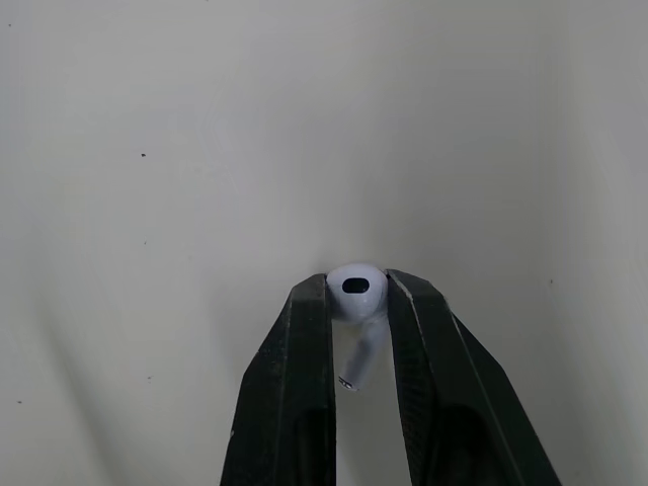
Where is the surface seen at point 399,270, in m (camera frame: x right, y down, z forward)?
(0.018, 0.007, 0.095)

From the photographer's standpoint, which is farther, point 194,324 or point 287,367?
point 194,324

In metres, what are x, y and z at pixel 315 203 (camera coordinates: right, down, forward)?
(-0.002, -0.010, 0.100)

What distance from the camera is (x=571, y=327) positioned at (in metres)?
0.103

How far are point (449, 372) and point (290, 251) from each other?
0.051 m

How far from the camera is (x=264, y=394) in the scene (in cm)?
6.4

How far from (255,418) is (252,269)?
4.7cm

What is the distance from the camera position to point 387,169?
99 mm

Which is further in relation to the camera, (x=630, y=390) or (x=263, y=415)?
(x=630, y=390)

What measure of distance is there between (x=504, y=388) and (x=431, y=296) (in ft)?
0.072

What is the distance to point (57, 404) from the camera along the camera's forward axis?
111mm

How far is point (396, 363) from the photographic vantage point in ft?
0.274

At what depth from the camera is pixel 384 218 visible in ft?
0.329

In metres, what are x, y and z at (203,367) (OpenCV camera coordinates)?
(-0.033, 0.033, 0.106)

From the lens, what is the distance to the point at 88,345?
0.108 m

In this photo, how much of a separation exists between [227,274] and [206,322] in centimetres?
1.4

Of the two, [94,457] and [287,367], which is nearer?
[287,367]

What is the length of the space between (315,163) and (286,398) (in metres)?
0.058

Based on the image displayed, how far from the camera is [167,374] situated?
0.107 metres

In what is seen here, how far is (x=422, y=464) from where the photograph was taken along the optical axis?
2.67 inches
